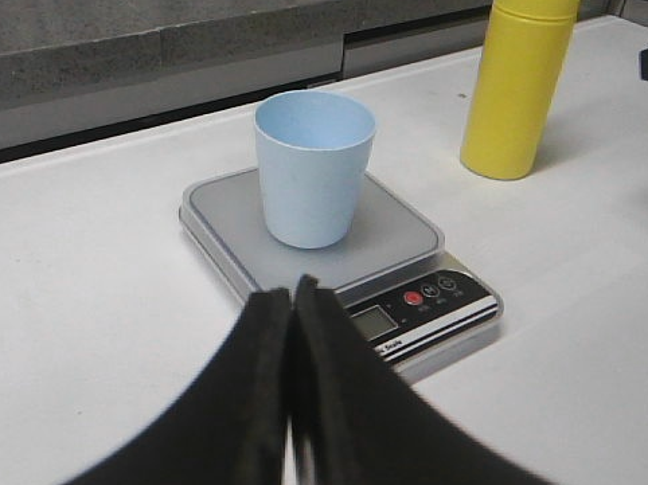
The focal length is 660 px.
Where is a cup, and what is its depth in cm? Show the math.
Pixel: (313, 133)
Endpoints: (315, 90), (315, 247)
Apparent size = 247 − 90 = 157 px
Physical size ≈ 10.3 cm
Distance from the camera = focal length × physical size / apparent size = 660 × 10.3 / 157 = 43.3 cm
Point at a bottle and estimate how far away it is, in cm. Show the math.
Pixel: (535, 3)
Endpoints: (489, 26), (567, 44)
Apparent size = √((567 − 489)² + (44 − 26)²) = 80 px
Physical size ≈ 5.9 cm
Distance from the camera = focal length × physical size / apparent size = 660 × 5.9 / 80 = 48.7 cm
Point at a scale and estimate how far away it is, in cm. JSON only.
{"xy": [413, 298], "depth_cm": 41.6}
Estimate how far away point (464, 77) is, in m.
0.76
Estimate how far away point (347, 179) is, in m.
0.39
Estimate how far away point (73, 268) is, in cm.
46.0
